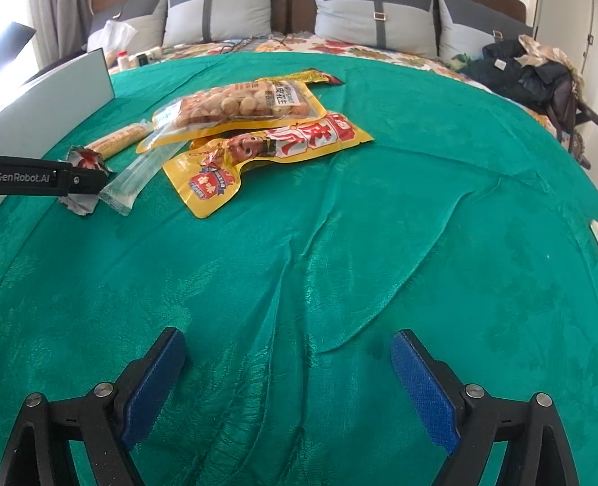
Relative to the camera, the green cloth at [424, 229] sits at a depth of 6.2 inches.
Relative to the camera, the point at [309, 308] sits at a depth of 4.8 inches.
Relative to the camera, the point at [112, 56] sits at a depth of 36.2 inches.
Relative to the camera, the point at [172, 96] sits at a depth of 12.1 inches.
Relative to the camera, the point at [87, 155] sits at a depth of 6.1 inches.
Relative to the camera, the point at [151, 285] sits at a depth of 5.0 inches.
